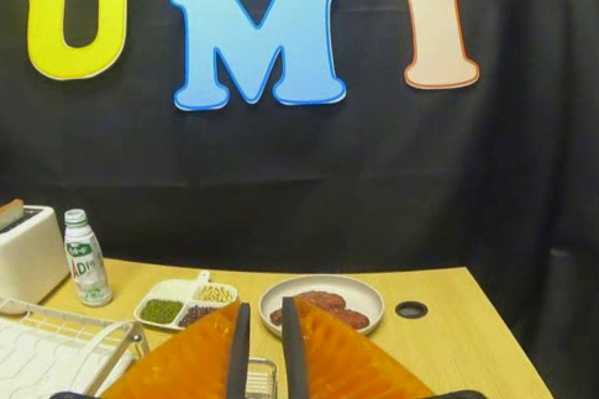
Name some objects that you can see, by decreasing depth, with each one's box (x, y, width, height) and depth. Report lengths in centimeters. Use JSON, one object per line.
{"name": "white divided tray", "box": [133, 272, 107, 59], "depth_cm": 64.6}
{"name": "round white plate", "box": [258, 274, 126, 62], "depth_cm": 62.4}
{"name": "white green bottle", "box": [63, 209, 51, 97], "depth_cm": 58.0}

